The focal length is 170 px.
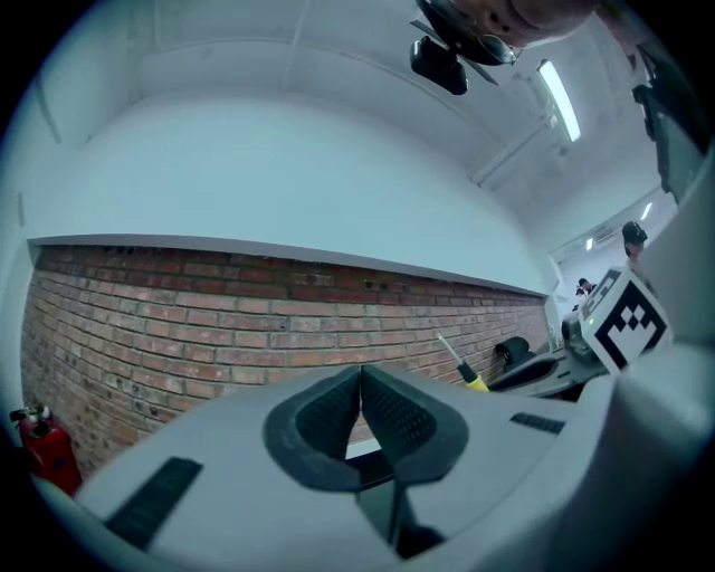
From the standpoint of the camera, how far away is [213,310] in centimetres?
46.2

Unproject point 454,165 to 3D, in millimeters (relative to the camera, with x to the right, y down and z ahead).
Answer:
(1075, -1338, 1503)

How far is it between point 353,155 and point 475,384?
1061 millimetres

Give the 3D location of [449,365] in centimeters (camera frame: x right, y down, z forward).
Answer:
(46.0, 40.7, 73.9)

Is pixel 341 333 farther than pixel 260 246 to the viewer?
Yes

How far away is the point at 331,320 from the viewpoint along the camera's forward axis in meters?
0.607

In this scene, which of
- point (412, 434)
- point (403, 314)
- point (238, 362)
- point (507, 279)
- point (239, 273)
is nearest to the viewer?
point (412, 434)

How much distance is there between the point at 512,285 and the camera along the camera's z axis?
1.093 metres

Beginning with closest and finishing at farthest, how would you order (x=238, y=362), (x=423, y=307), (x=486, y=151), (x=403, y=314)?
(x=238, y=362)
(x=403, y=314)
(x=423, y=307)
(x=486, y=151)

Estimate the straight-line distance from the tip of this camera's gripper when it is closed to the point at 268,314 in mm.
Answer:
526

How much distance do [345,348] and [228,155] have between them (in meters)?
0.938

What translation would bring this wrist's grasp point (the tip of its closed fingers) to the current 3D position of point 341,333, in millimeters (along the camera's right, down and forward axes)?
(-69, 125, 495)

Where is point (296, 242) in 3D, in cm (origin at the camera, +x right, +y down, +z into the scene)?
(-19.4, -13.4, 50.8)

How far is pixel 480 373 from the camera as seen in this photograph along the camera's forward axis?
80.9cm

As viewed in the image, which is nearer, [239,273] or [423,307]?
[239,273]

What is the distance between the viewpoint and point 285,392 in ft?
0.231

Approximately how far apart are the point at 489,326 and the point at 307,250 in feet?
4.046

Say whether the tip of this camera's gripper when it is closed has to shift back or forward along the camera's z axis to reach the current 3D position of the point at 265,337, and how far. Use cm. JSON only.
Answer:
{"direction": "forward", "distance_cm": 39.3}

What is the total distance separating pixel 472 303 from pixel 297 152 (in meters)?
1.306

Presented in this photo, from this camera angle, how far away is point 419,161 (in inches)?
44.25

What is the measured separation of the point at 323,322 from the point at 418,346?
1.429 feet

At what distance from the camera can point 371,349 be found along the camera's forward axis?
24.64 inches

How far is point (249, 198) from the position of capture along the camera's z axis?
49.1 centimetres

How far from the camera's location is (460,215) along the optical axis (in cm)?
106.0

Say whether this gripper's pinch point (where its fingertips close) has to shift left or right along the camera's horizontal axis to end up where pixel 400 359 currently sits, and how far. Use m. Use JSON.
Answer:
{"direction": "right", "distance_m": 0.169}

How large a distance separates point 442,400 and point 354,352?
574 millimetres

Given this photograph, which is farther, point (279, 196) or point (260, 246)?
point (279, 196)
